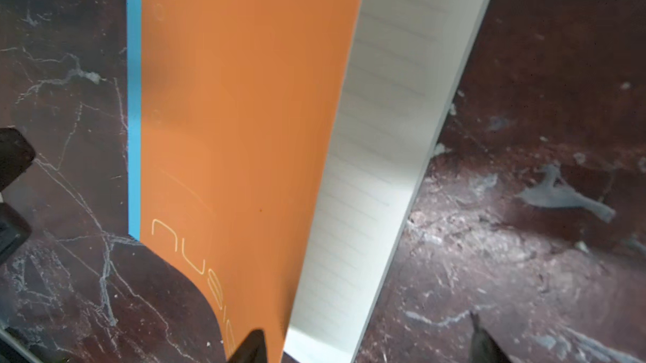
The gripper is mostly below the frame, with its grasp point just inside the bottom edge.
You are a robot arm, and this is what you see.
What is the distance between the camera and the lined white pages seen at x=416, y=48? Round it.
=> That's 12 cm.
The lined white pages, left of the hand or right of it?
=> I'm going with right.
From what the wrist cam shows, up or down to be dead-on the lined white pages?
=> That's a move up.
